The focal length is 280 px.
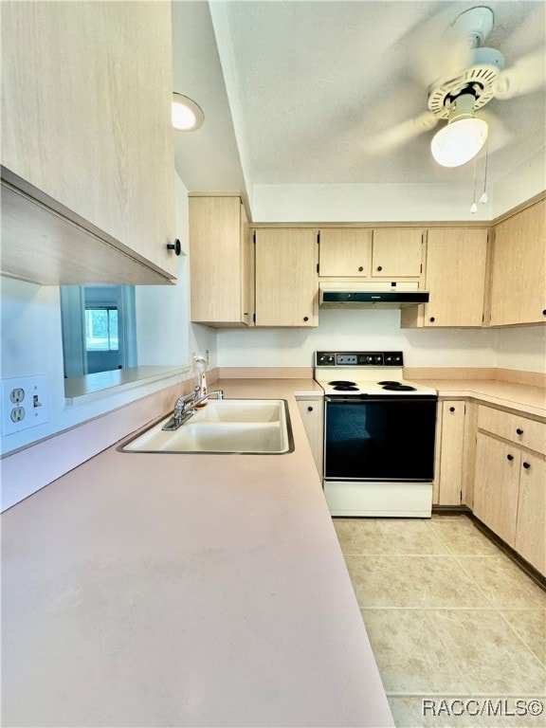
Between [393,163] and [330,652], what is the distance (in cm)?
255

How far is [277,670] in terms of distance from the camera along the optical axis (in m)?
0.30

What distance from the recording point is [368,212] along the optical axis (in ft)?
7.43

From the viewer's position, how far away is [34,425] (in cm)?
65

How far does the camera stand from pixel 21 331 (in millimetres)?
632

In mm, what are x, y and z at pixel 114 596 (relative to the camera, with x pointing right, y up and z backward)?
(-218, -319, -388)

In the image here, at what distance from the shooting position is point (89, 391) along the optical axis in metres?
0.91

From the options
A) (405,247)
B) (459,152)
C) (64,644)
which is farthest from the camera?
(405,247)

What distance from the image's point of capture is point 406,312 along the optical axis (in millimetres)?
2451

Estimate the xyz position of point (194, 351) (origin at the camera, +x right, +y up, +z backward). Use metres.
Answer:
(-0.52, 0.08, -1.88)

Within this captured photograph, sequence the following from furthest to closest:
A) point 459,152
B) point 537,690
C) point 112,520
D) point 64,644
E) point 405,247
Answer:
point 405,247 > point 459,152 > point 537,690 > point 112,520 > point 64,644

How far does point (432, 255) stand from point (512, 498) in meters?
1.74

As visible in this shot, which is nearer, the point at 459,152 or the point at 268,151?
the point at 459,152

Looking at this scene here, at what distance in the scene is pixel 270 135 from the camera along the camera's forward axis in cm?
172

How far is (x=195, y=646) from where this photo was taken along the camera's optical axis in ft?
1.05

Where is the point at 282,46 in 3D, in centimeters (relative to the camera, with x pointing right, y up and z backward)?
(4, 137, -123)

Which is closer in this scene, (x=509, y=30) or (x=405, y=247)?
(x=509, y=30)

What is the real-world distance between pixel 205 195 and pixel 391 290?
1.47 m

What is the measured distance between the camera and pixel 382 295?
6.75ft

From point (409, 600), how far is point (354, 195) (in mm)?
2656

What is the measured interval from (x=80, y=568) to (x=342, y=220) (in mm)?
2468

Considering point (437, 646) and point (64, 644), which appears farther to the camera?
point (437, 646)

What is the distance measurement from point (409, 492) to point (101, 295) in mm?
3326
